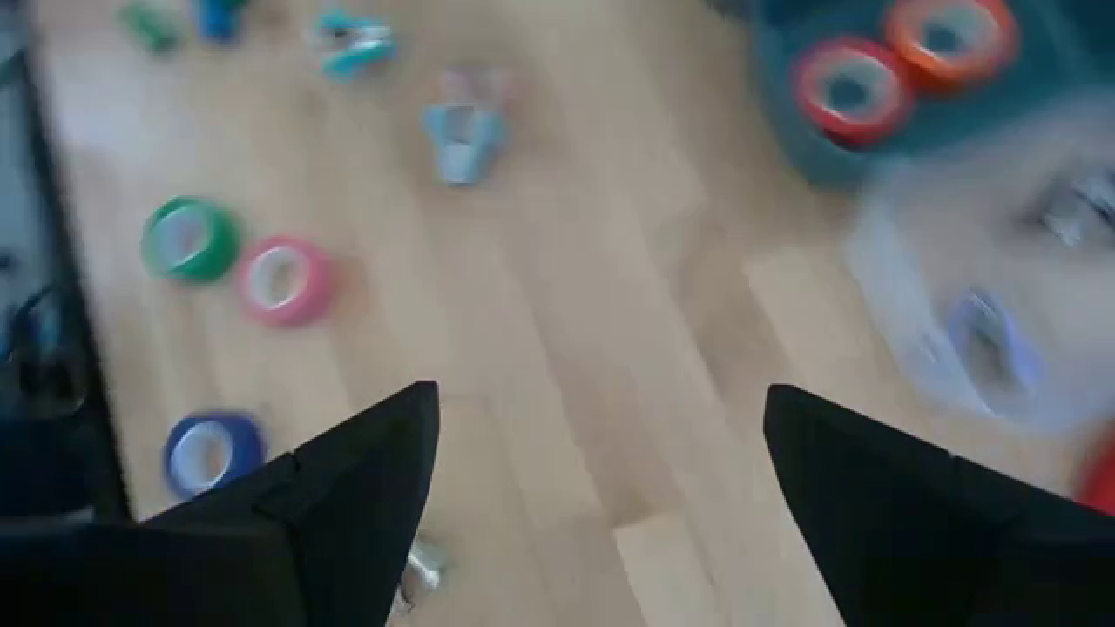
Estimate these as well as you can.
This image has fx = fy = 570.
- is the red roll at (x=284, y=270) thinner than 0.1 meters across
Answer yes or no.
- yes
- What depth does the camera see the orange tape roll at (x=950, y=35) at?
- ~0.34 meters
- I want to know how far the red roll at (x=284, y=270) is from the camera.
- ~0.40 meters
